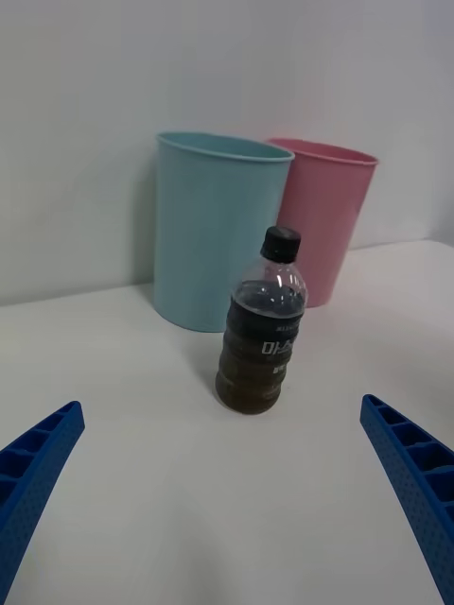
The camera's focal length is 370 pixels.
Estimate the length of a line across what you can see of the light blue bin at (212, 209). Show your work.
Physical size ≈ 26.3 cm
Opposite edges: (200, 330), (226, 137)
Apparent size = √((226 − 200)² + (330 − 137)²) = 195 px
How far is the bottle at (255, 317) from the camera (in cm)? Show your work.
Physical size ≈ 6.2 cm
Opposite edges: (230, 310), (297, 330)
Apparent size = √((297 − 230)² + (330 − 310)²) = 70 px
Distance = focal length × physical size ÷ apparent size = 370 × 6.2 ÷ 70 = 32.8 cm
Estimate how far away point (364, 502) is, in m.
0.292
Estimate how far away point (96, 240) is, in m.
0.508
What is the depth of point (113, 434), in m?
0.331
